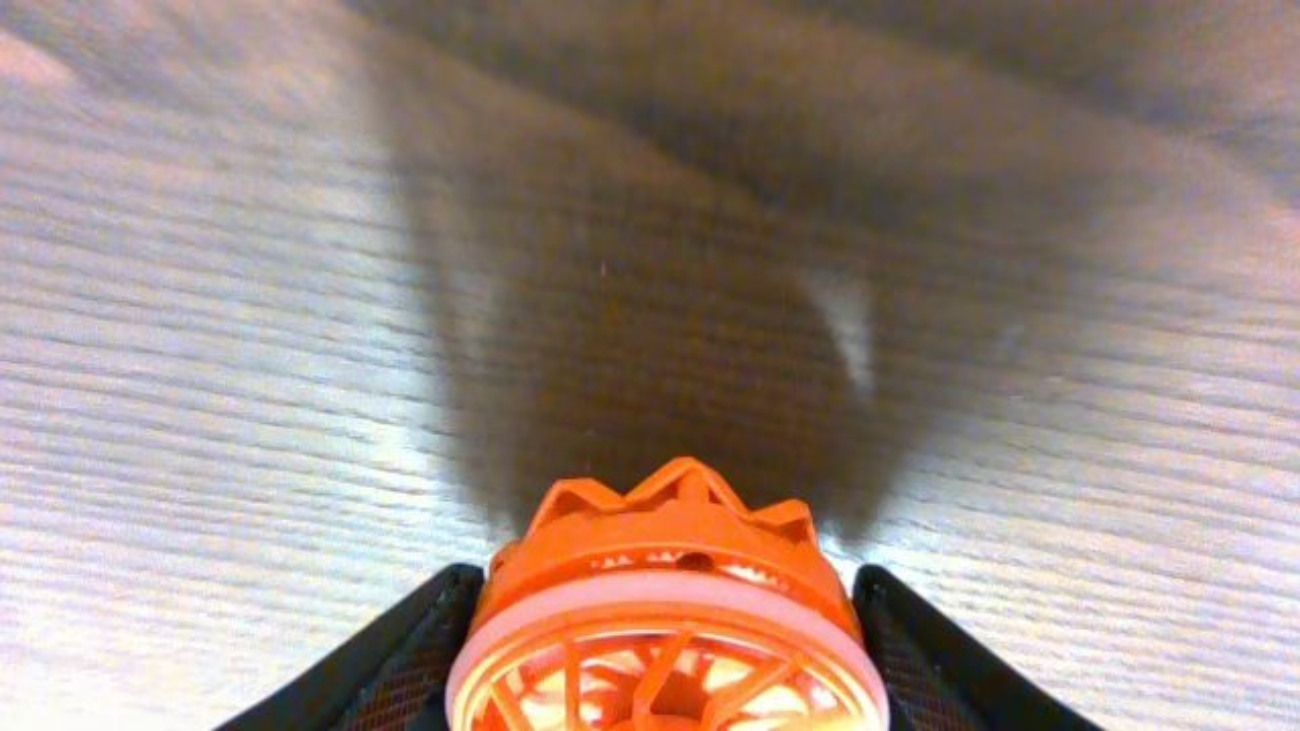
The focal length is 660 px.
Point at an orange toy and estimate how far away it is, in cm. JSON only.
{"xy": [665, 620], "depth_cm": 6.8}
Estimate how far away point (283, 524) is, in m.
0.105
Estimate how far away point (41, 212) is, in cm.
8.2
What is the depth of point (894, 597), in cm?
8.1
